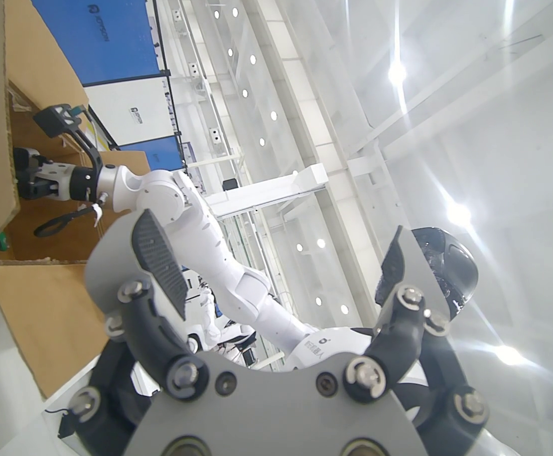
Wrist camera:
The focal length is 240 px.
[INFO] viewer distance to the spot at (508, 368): 4.0 m.
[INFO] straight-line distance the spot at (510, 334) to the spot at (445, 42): 5.1 m.
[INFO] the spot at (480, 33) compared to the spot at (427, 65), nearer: The spot at (480, 33).
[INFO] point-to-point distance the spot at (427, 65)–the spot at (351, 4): 2.1 m.
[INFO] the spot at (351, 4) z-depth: 4.3 m.
